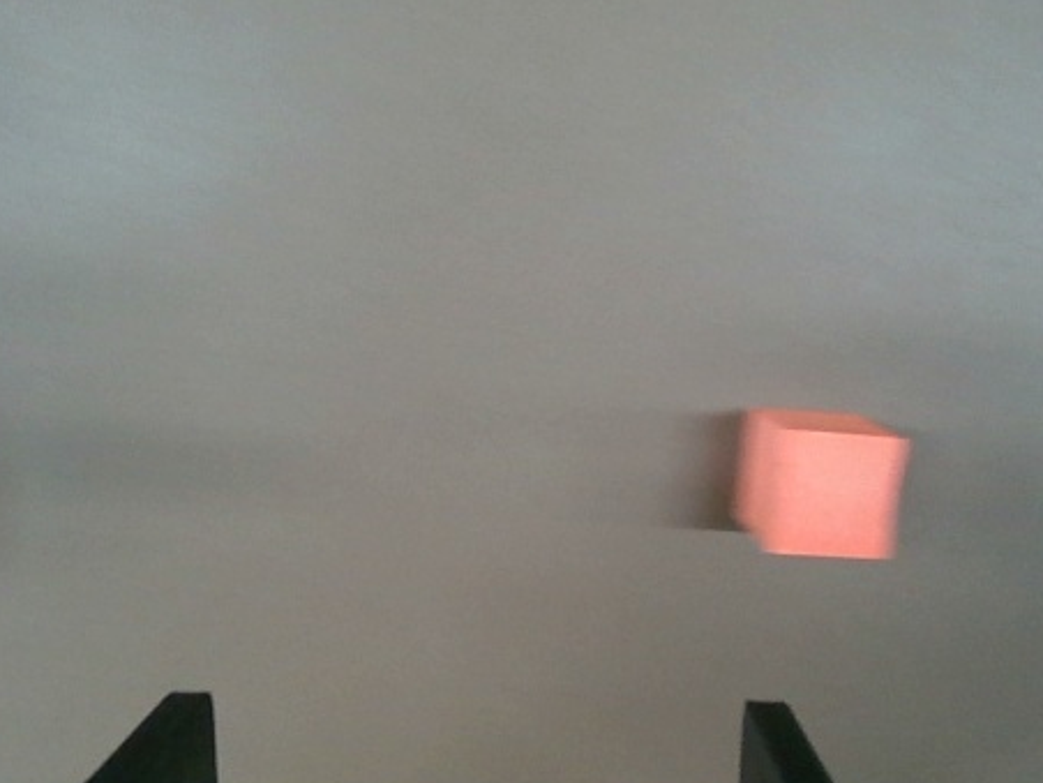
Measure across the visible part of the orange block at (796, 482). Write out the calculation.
Real size ≈ 8.4 cm
Edge pixels: (738, 478), (899, 490)
Apparent size = √((899 - 738)² + (490 - 478)²) = 161 px
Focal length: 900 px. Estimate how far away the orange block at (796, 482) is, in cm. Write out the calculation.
Distance from the camera = focal length · real size / apparent size = 900 · 8.4 / 161 = 47.0 cm
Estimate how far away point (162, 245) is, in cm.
46.1
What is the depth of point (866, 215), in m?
0.468
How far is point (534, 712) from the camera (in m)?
0.522
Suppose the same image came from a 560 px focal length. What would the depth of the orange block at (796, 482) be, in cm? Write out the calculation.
Distance from the camera = focal length · real size / apparent size = 560 · 8.4 / 161 = 29.2 cm
